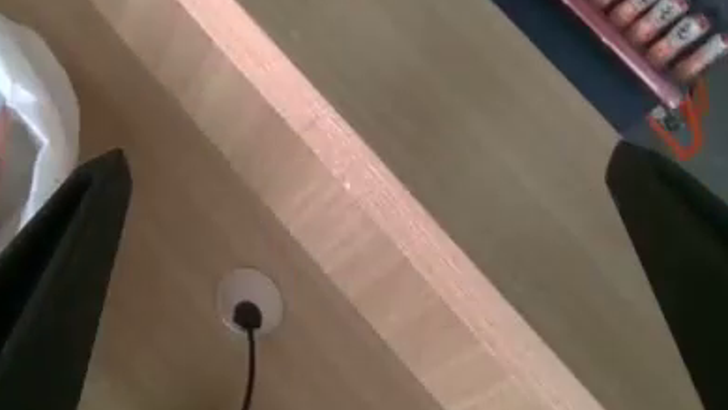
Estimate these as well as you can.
What depth does the camera see point (143, 42) at? A rough figure will do. Reply in plain English. 52 centimetres from the camera.
What is the depth value of point (457, 85)? A rough figure will do. Reply in plain English. The depth is 27 centimetres.
Which has the larger depth value, point (592, 371) or point (193, 195)? Reply in plain English. Point (193, 195), by depth.
What is the distance between the camera and point (261, 186)? A rough figure will do. Reply in plain English. Depth: 51 centimetres.
If I'm looking through this camera, how far away is point (145, 117)? A rough figure will do. Reply in plain English. Approximately 51 centimetres.
How far are point (457, 85) and point (143, 42) from each other? A rough figure will do. Reply in plain English. Roughly 35 centimetres in a straight line.
Need depth of point (289, 352) from the camera. A rough figure will do. Reply in plain English. I'd say 47 centimetres.
